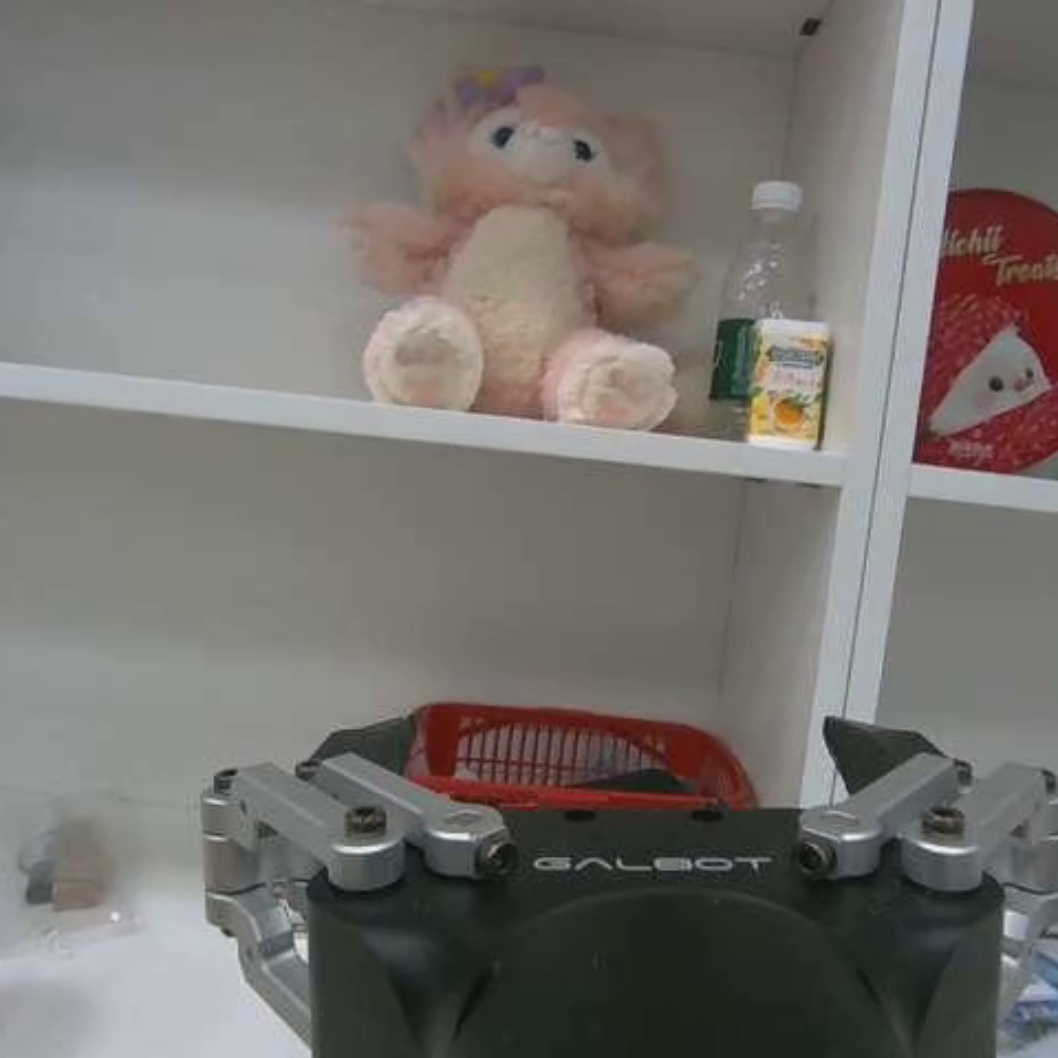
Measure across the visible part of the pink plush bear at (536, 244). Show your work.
Physical size: about 23.5 cm
Opposite edges: (353, 224), (690, 261)
Apparent size = sqrt((690 - 353)^2 + (261 - 224)^2) = 339 px
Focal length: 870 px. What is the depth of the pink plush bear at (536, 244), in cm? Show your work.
Depth = focal length * physical size / apparent size = 870 * 23.5 / 339 = 60.3 cm
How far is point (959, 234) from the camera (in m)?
0.641
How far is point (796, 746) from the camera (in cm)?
52.4
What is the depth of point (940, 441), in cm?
65.0
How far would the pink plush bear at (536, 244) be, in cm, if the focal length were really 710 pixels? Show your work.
Depth = focal length * physical size / apparent size = 710 * 23.5 / 339 = 49.2 cm
